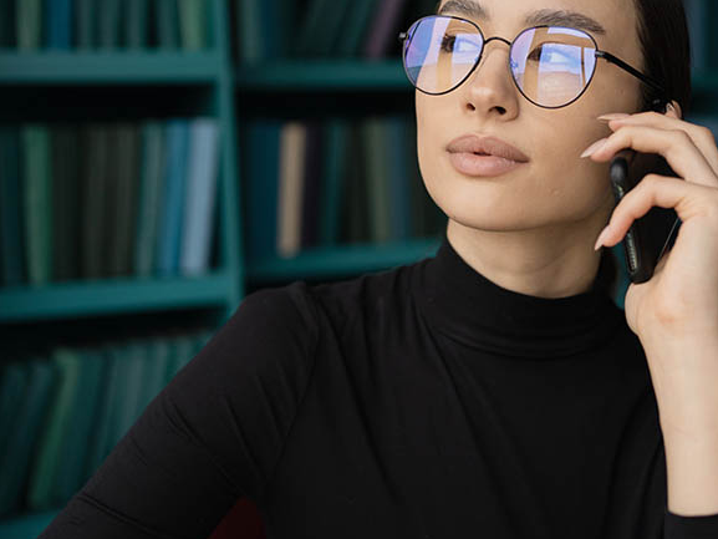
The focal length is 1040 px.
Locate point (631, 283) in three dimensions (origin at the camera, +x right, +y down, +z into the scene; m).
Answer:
(0.26, 0.01, 0.98)

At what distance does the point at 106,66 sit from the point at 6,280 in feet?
1.60

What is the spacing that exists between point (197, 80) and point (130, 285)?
1.54 feet

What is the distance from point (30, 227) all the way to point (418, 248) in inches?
37.0

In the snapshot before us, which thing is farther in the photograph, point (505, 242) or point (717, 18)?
point (717, 18)

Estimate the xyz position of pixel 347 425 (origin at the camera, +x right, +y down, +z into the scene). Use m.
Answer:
(-0.01, 0.16, 1.05)

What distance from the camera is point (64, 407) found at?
221 centimetres

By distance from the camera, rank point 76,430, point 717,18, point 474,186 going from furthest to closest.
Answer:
point 717,18
point 76,430
point 474,186

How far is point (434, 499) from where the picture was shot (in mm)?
1030

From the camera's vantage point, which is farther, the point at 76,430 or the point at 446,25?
the point at 76,430

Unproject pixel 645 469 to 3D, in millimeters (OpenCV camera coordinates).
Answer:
(290, 203, 1039)

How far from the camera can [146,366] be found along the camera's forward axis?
7.50 ft

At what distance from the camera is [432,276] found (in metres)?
1.12

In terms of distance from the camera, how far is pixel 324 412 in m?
1.06

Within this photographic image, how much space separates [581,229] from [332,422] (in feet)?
1.06

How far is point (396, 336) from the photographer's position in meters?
1.10

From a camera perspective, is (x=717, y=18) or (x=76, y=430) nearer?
(x=76, y=430)

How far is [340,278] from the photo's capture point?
274 cm

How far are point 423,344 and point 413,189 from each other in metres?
1.56

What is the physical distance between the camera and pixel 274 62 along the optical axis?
2456mm

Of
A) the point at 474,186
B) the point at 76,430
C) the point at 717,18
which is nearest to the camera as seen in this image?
the point at 474,186

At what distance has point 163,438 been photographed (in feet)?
3.37

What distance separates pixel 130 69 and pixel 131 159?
19cm
